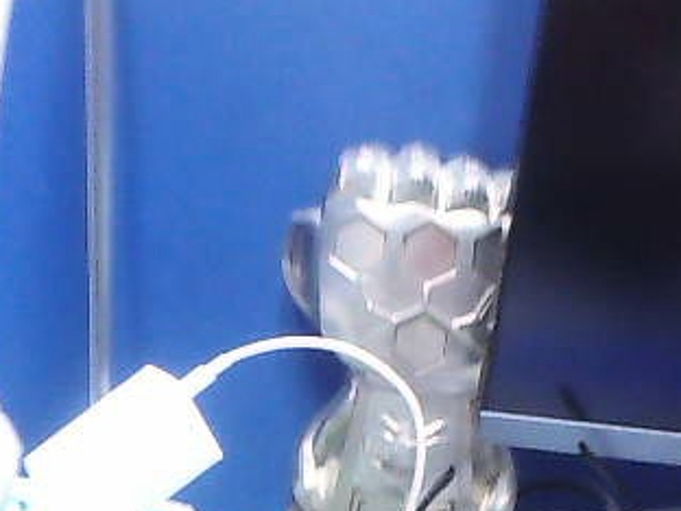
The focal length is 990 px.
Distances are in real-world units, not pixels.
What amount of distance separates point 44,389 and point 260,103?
19.6 cm

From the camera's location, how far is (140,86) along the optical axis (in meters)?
0.560

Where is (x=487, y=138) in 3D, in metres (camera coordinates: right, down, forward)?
(0.079, -0.062, 0.543)

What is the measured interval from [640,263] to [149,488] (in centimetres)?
22.2

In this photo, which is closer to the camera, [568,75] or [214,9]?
[568,75]

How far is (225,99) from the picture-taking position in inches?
21.86

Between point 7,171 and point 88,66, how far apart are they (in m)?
0.121

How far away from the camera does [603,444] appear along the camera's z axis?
0.441m

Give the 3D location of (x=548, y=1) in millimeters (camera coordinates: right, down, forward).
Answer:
(79, -96, 390)

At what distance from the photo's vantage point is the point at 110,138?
572 mm

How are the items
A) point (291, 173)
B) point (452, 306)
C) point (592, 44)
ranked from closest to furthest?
1. point (592, 44)
2. point (452, 306)
3. point (291, 173)

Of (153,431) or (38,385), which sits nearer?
(153,431)

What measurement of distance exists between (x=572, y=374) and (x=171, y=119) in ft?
0.882

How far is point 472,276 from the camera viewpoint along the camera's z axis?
47.2 centimetres

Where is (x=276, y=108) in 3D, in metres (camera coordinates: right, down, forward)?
(-0.036, -0.081, 0.552)

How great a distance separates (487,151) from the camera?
0.545 meters

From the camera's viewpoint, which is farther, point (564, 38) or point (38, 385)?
point (38, 385)

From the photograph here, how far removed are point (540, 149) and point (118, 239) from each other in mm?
282

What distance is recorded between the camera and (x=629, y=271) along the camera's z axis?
0.417 meters

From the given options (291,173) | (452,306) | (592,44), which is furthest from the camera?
(291,173)

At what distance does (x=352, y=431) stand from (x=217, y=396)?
0.132 meters

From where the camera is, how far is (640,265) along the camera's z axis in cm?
41.5

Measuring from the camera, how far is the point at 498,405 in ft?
1.443
